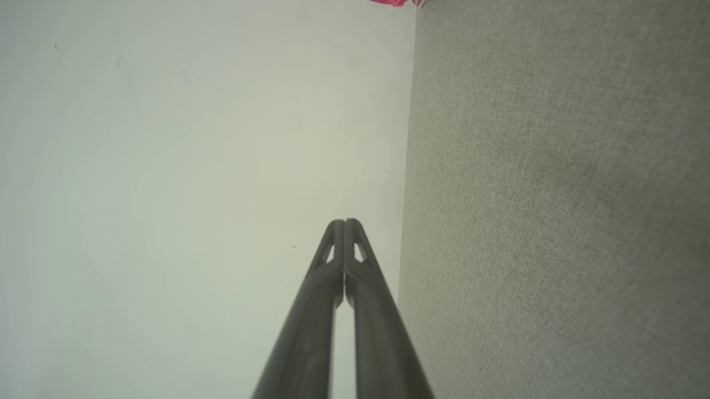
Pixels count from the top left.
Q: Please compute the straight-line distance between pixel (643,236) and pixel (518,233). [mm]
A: I get 71 mm.
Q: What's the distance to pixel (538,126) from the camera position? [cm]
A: The depth is 15.9 cm.
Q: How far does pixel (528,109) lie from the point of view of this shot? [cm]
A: 16.6 cm or so.
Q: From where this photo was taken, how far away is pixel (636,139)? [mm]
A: Pixel (636,139) sits about 109 mm away.
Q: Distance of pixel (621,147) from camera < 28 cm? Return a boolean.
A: true
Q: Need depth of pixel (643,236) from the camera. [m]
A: Maybe 0.109 m.
